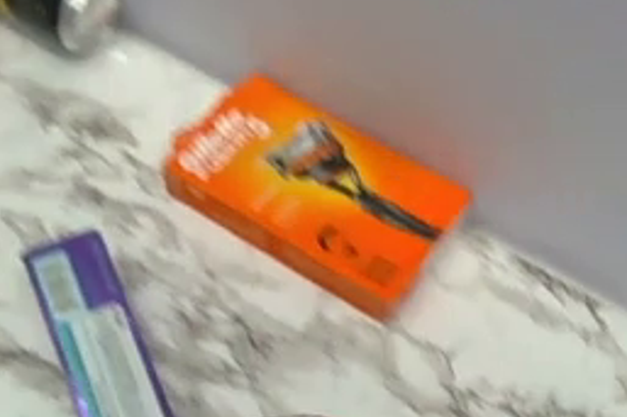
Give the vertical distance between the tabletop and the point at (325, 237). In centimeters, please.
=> Measured up from the tabletop, the point at (325, 237) is at 2.2 centimeters.
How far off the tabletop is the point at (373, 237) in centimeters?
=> Relative to the tabletop, the height of the point at (373, 237) is 2.2 centimeters.
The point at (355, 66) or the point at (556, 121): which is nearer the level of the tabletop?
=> The one that's lower is the point at (355, 66).
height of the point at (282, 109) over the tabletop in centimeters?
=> Measured up from the tabletop, the point at (282, 109) is at 2.3 centimeters.
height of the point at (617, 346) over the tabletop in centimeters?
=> The point at (617, 346) is 0.0 centimeters above the tabletop.
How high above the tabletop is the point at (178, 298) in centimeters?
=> The point at (178, 298) is 0.0 centimeters above the tabletop.
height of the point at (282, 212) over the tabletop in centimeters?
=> Relative to the tabletop, the height of the point at (282, 212) is 2.2 centimeters.
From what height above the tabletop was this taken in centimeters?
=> The camera is 52.4 centimeters above the tabletop.
